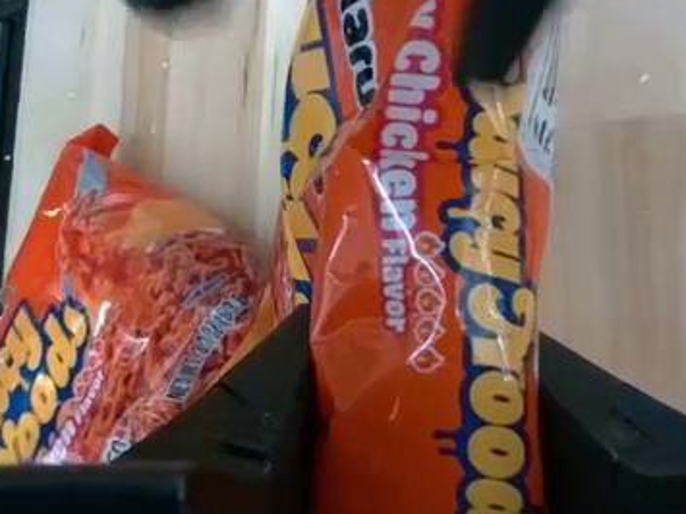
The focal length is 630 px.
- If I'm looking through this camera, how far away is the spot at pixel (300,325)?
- It's about 0.094 m away.
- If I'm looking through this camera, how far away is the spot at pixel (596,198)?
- It's about 0.149 m away.
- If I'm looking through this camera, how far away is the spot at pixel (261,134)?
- It's about 0.205 m away.
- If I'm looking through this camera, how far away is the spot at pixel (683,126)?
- It's about 0.141 m away.
